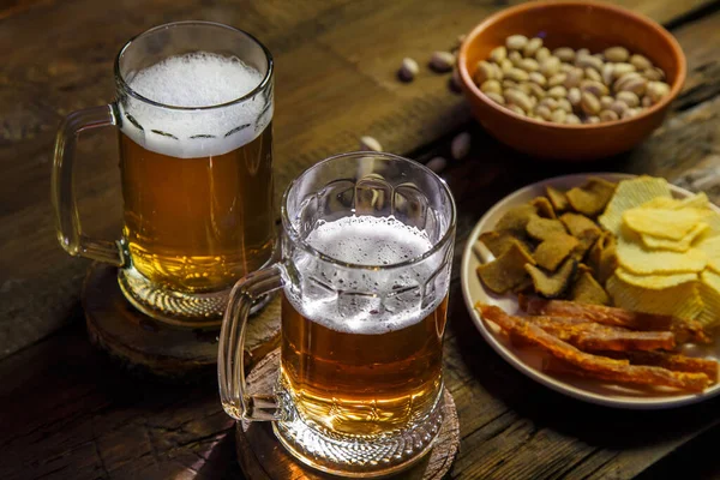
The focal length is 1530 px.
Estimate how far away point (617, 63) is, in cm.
105.6
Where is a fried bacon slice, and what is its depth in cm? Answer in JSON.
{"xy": [591, 359], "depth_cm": 83.4}
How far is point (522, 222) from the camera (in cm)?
92.7
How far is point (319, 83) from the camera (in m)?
1.054
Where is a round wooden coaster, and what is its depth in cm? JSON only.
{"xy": [162, 337], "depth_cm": 84.4}
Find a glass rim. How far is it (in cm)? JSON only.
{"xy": [358, 265], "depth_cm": 69.0}
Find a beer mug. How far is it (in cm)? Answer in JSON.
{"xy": [353, 316], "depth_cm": 71.2}
